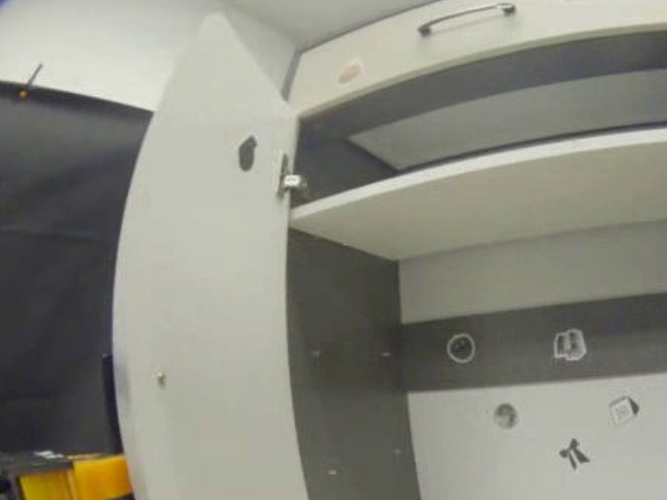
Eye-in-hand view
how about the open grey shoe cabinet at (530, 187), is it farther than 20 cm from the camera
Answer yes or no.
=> yes
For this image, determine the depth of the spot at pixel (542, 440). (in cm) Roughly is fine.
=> 60 cm
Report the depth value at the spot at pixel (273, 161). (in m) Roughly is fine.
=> 0.62 m
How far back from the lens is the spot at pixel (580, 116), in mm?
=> 587 mm
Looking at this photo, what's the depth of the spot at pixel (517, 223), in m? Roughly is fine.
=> 0.60 m
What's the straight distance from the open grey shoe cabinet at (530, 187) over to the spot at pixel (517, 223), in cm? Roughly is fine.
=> 14 cm
